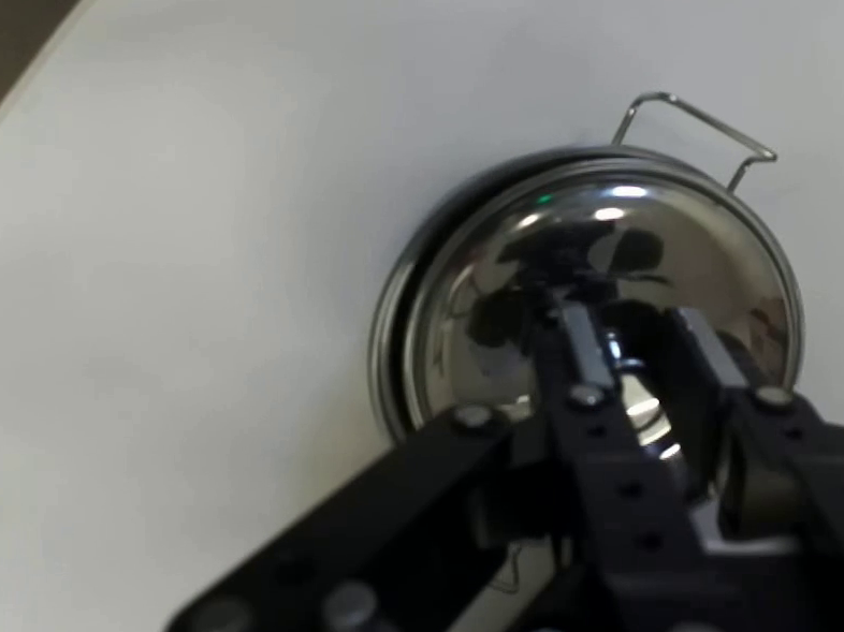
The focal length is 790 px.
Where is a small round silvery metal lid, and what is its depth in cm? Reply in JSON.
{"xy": [606, 223], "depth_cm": 18.5}
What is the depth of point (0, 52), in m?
0.888
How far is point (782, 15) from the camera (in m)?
0.210
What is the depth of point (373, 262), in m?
0.217
